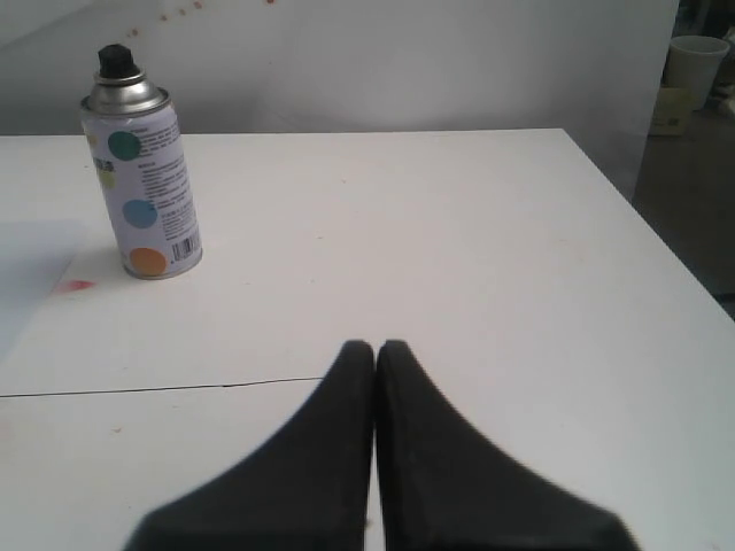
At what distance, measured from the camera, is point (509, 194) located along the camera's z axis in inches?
22.65

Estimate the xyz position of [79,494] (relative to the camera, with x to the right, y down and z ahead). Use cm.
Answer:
(-14.7, 12.4, 29.4)

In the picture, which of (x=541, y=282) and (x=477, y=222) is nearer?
(x=541, y=282)

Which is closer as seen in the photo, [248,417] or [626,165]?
[248,417]

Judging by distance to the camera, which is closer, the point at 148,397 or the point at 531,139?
the point at 148,397

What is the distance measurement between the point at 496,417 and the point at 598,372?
0.08 metres

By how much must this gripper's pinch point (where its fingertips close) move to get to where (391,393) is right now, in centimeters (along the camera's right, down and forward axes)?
(0.3, -1.1, -2.7)

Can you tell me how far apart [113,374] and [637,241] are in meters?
0.43

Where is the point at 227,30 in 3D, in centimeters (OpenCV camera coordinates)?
(-16.2, -26.2, 66.7)

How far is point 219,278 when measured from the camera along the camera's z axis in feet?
1.48

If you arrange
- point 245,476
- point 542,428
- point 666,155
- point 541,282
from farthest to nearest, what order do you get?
1. point 666,155
2. point 541,282
3. point 542,428
4. point 245,476

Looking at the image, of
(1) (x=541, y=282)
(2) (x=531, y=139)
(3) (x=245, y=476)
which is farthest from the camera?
(2) (x=531, y=139)

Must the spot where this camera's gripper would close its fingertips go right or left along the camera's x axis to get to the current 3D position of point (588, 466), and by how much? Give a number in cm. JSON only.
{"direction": "right", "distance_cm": 12.0}

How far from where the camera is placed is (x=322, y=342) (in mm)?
390

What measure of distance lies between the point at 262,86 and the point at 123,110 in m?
0.36

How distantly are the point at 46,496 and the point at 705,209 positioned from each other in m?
2.10

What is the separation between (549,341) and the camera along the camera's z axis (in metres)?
0.40

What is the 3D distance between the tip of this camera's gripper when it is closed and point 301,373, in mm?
253

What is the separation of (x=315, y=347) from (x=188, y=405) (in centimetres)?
8.9

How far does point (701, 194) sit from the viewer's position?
2.02 m

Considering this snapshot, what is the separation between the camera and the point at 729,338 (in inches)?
15.81

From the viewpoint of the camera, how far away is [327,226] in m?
0.52

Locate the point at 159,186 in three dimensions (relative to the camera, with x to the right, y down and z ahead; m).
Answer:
(-0.144, -0.047, 0.396)

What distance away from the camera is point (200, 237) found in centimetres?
46.1

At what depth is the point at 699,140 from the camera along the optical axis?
242.1 cm

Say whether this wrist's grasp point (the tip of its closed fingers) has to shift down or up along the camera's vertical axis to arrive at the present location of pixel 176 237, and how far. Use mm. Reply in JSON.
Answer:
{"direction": "up", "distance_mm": 46}

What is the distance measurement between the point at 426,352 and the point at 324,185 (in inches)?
10.15
